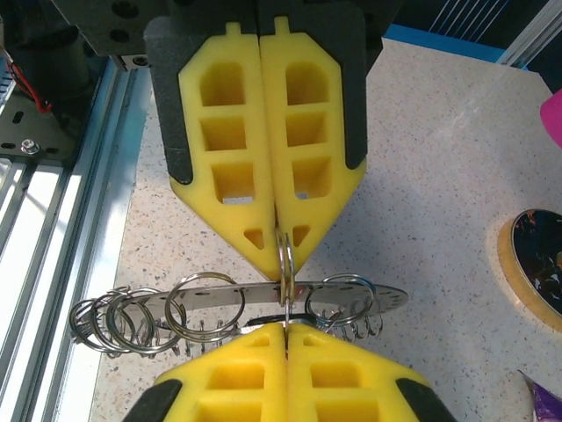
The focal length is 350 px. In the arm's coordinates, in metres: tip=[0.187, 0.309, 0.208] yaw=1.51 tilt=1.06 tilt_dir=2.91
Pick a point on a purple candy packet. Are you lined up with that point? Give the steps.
Purple candy packet: at (547, 403)
Spot straight below the gripper: (214, 401)
Offset right in the image ≈ 0.278 m
Offset up in the image ≈ 0.000 m
Image right, in the arm's axes = (cos(yaw), sin(yaw)) = (cos(1.51), sin(1.51)) = (0.061, 0.998)
Image up, in the arm's axes = (-sin(yaw), cos(yaw)) = (-0.998, 0.061)
Move = offset right × image right + offset up × image up = 0.278 × (0.061, 0.998) + 0.000 × (-0.998, 0.061) = (0.017, 0.277) m
Goal = tip + move = (0.187, 0.309) + (0.017, 0.277) = (0.204, 0.586) m
Length of the move = √(0.017² + 0.277²) = 0.278 m
Lined up (within 0.02 m)? 0.278 ≥ 0.02, so no
